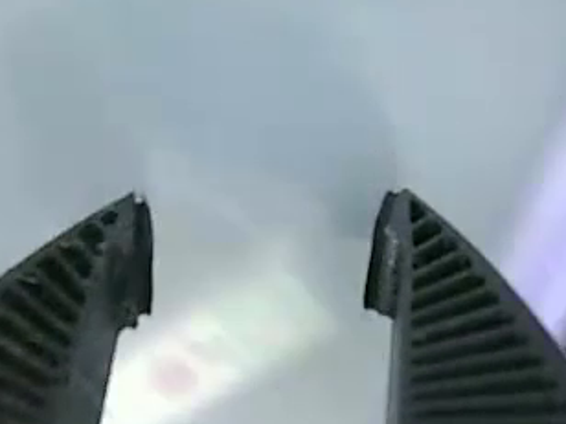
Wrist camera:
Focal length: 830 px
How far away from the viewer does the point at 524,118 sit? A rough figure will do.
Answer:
148 mm
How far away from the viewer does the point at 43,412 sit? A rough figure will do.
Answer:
93 mm
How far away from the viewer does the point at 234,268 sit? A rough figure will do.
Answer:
166 mm
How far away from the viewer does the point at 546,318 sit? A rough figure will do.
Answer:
173 mm
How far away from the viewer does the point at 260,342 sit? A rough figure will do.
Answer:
177 mm
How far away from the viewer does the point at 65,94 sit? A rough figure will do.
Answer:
143 mm
